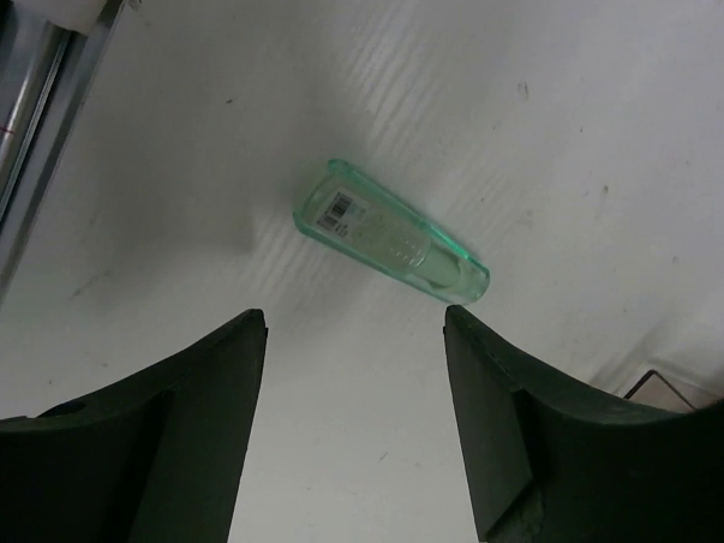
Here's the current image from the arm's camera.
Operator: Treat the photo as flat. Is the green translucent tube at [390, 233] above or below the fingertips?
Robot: Above
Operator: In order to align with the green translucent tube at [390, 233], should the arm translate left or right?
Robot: Right
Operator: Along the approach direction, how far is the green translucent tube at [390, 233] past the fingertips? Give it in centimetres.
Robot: 3.4 cm
